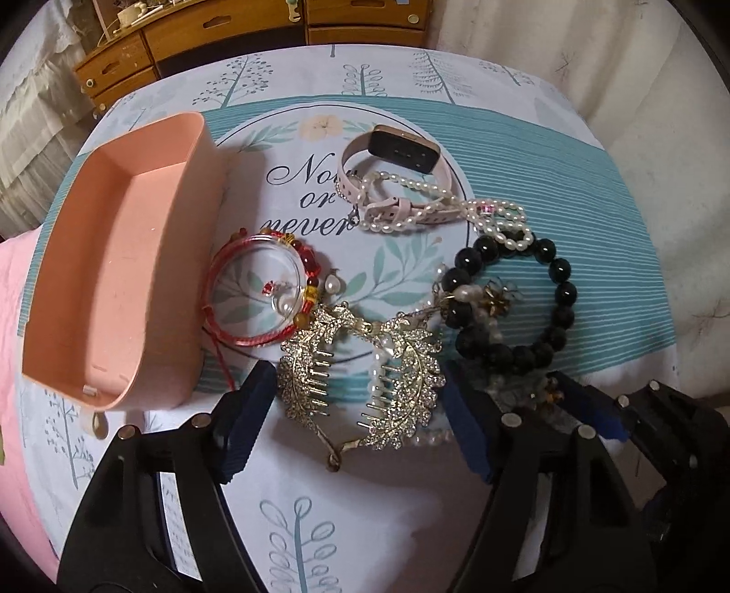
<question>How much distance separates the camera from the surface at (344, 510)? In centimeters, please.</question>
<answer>The camera is 10.4 centimeters from the surface at (344, 510).</answer>
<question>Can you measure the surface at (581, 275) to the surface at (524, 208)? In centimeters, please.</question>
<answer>~6.4 centimeters</answer>
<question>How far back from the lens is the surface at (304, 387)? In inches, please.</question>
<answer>Roughly 4.8 inches.</answer>
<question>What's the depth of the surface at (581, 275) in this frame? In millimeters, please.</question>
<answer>Close to 151 millimeters.</answer>
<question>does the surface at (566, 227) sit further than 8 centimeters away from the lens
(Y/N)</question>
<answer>Y.</answer>
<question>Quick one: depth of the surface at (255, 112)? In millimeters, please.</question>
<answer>Roughly 194 millimeters from the viewpoint.</answer>
